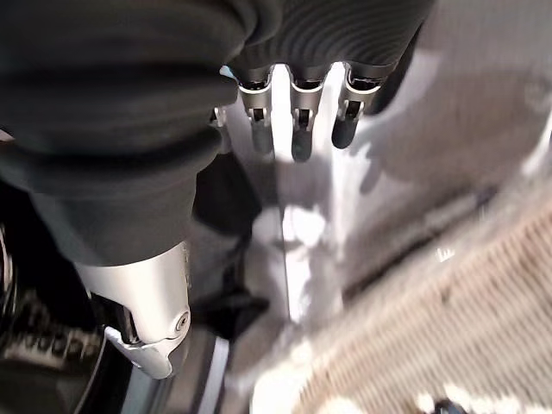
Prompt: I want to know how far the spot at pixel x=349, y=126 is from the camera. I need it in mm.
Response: 166

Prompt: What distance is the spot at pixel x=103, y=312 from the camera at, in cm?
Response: 8.0

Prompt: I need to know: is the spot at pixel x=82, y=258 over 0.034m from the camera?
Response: yes

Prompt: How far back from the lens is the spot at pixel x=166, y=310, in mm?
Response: 84

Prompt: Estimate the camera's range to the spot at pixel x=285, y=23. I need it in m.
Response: 0.076

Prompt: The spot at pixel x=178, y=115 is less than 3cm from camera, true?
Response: no

